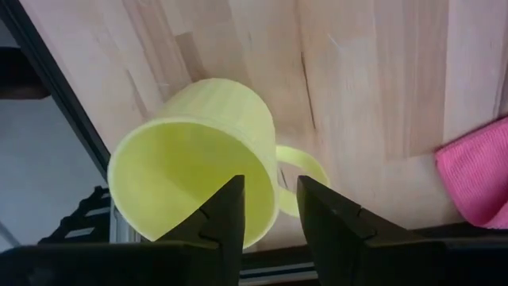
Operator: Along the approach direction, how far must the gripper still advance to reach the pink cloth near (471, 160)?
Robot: 8.9cm
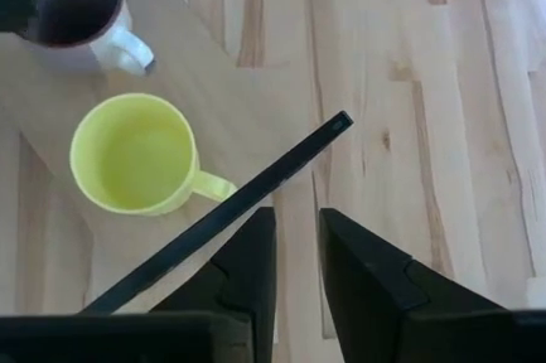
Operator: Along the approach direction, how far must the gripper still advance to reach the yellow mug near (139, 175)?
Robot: 23.6cm
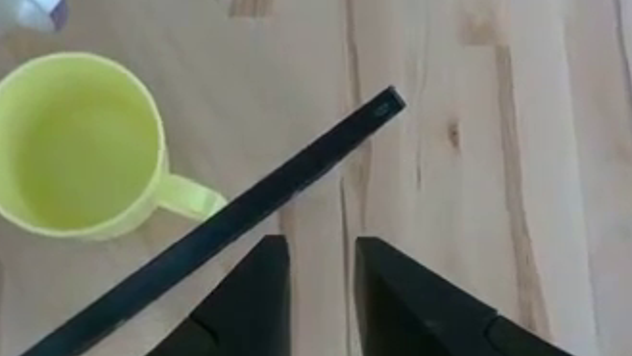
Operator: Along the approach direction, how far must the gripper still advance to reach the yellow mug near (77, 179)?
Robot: 23.9cm
